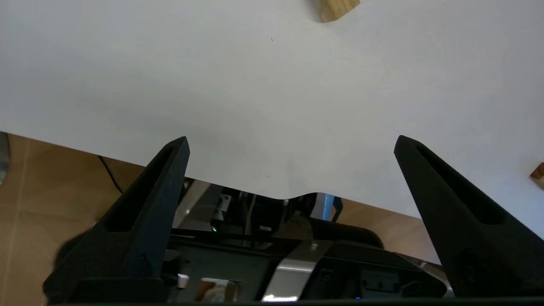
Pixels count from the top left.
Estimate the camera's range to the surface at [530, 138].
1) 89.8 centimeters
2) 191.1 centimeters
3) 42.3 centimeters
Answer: 3
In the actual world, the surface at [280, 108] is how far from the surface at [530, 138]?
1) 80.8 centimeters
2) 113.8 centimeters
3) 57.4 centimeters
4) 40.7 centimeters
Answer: 4
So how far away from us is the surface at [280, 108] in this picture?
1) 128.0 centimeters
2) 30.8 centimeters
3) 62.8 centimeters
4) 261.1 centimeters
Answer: 2
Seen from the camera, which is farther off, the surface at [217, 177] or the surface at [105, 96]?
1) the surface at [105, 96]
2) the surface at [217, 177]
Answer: 2
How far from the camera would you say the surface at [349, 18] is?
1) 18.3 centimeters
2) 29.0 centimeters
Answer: 2
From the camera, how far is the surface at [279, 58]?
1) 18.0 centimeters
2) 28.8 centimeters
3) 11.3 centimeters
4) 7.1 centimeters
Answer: 2
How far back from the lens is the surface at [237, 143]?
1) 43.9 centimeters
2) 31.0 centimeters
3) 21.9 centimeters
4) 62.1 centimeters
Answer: 2
